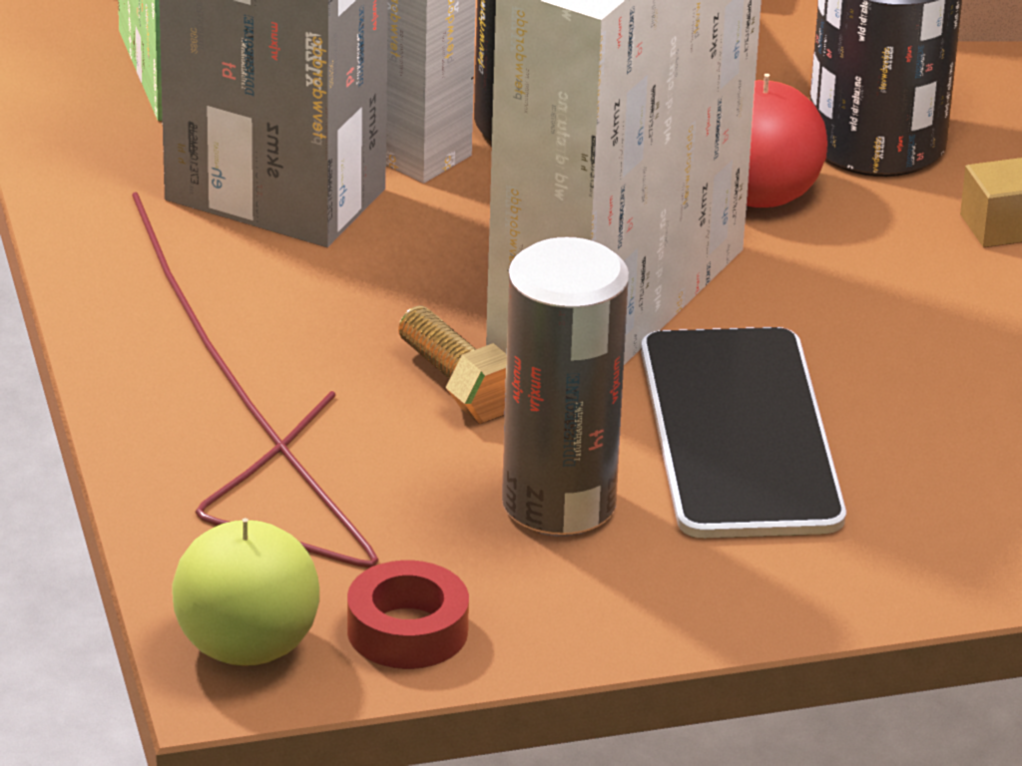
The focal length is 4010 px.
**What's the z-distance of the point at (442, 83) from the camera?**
2.06 metres.

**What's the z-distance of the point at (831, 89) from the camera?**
2.08 metres.

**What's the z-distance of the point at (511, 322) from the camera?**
1.79 metres.

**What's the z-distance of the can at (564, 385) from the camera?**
1.79 metres.

